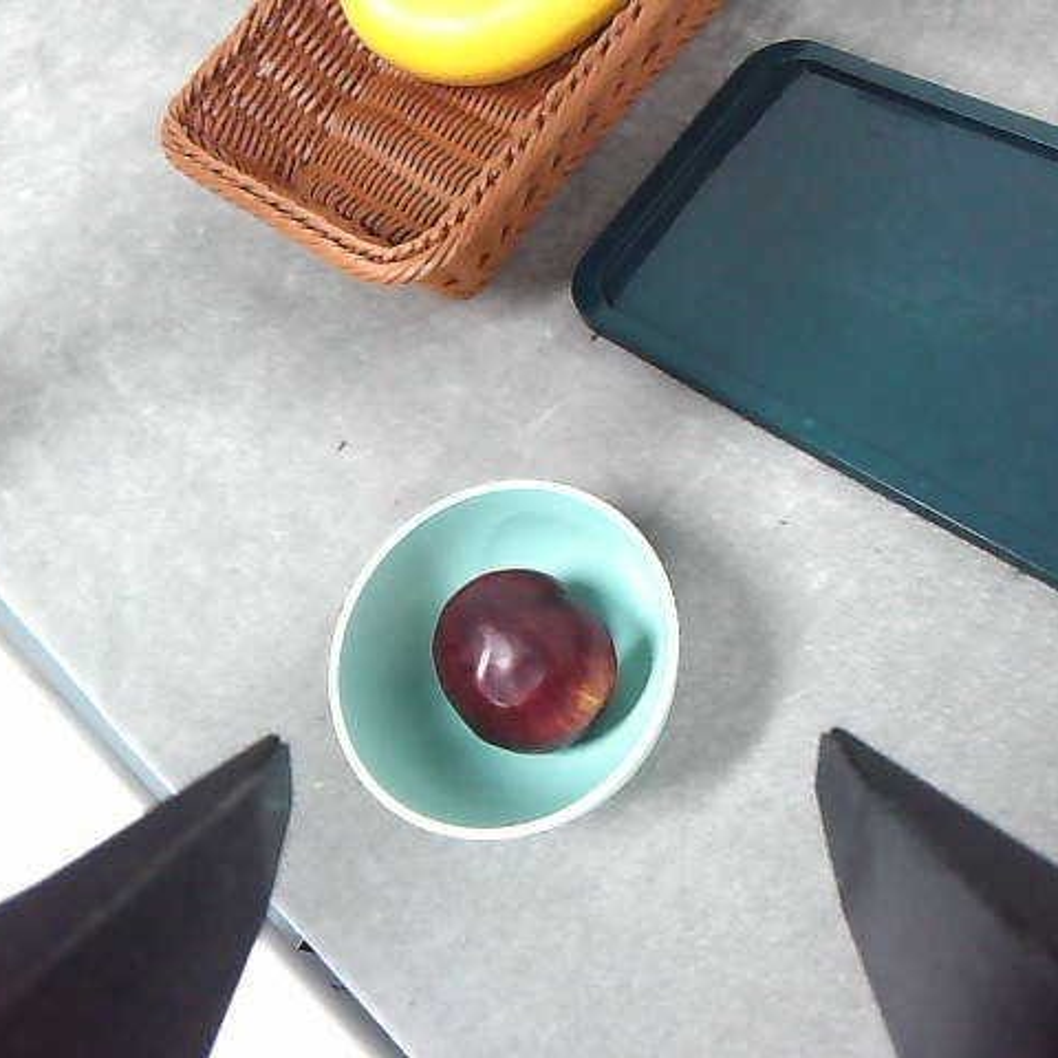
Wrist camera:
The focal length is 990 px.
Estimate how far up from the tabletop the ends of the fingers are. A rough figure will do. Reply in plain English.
The tool tip's height over the tabletop is 23 centimetres.
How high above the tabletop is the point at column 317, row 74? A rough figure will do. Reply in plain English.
Relative to the tabletop, the height of the point at column 317, row 74 is 3 centimetres.
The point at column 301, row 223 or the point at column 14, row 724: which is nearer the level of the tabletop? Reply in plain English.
Of the point at column 301, row 223 and the point at column 14, row 724, the point at column 14, row 724 is lower.
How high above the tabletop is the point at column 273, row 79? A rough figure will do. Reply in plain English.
Relative to the tabletop, the height of the point at column 273, row 79 is 4 centimetres.
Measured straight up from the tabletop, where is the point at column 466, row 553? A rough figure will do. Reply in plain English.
Relative to the tabletop, the height of the point at column 466, row 553 is 3 centimetres.
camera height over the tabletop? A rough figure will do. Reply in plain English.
The camera is 35 centimetres above the tabletop.
